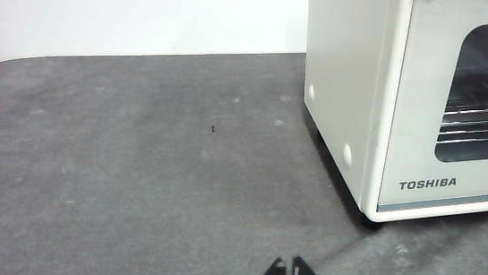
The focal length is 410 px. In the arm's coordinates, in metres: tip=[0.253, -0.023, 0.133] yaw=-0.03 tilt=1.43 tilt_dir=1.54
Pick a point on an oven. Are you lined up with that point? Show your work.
Oven: pixel (417, 92)
Going straight down, the gripper lands: below the image
Error right in the image ~ 0.074 m
Error up in the image ~ 0.126 m
Image right, in the arm's axes = (cos(yaw), sin(yaw)) = (cos(-0.03), sin(-0.03)) = (1.000, -0.030)
Image up, in the arm's axes = (-sin(yaw), cos(yaw)) = (0.030, 1.000)
Move = error right * image right + error up * image up = 0.074 * (1.000, -0.030) + 0.126 * (0.030, 1.000) = (0.078, 0.124) m
Goal = tip + move = (0.253, -0.023) + (0.078, 0.124) = (0.331, 0.101) m
Length of the move = sqrt(0.078**2 + 0.124**2) = 0.146 m
Lined up (within 0.02 m)? 0.146 >= 0.02, so no
